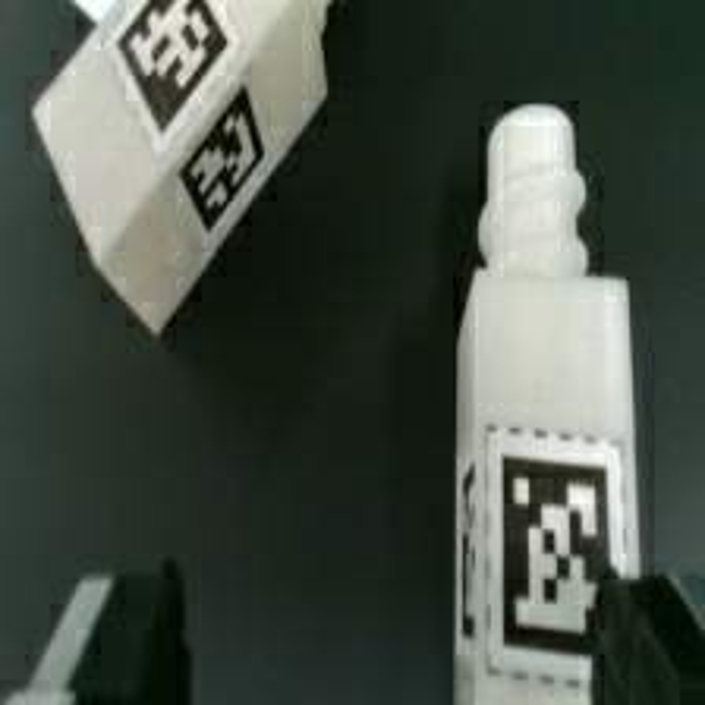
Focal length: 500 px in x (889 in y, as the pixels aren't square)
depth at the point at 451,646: 5 inches.
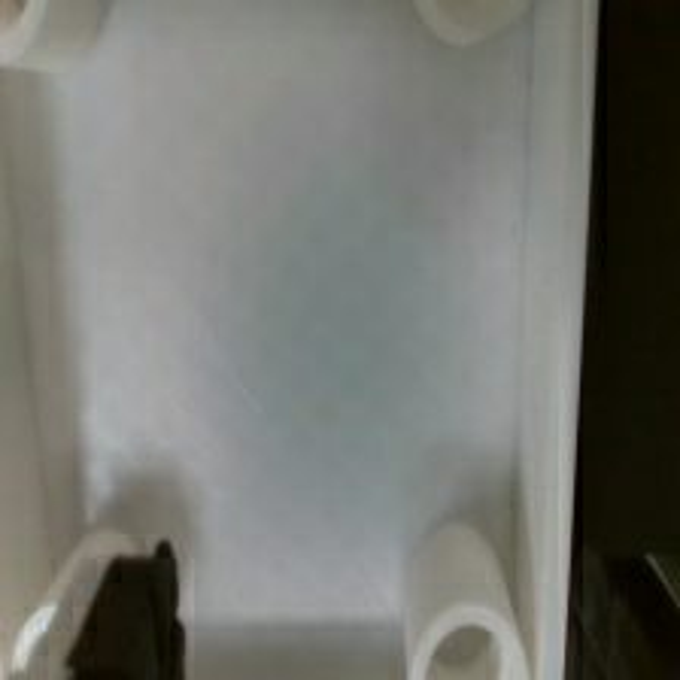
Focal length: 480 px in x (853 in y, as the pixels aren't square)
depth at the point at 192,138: 5 inches.
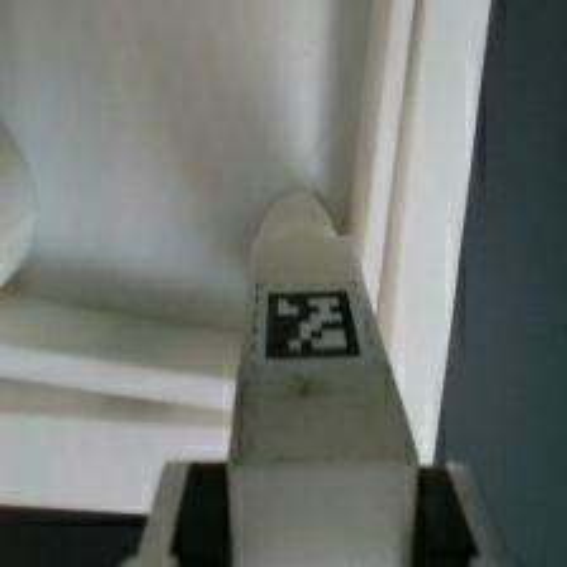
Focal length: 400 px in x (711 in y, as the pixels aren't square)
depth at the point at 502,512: 7 inches.
